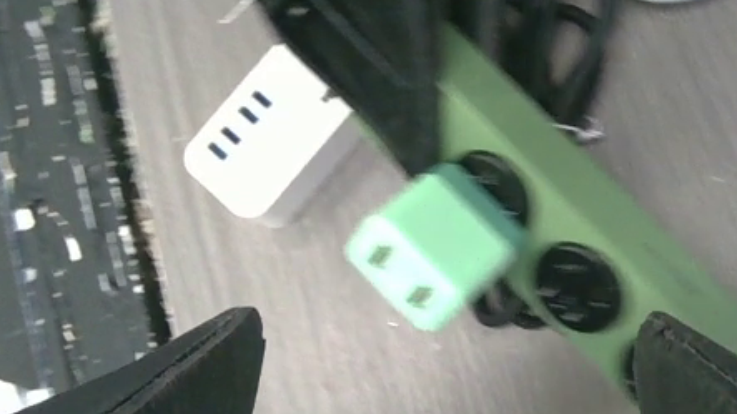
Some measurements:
> If a strip of tape covers one side edge of the picture far enough to hide the plug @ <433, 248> but not the green socket strip @ <586, 215>, which edge is it on: right or left?
Left
> If a finger tracing straight across the picture must touch the green socket strip @ <586, 215> before the plug, does it start from the right or left?
Right
> Which of the plug or the white power strip @ <276, 138> could a straight wire from the camera reach using the shorter length?
The plug
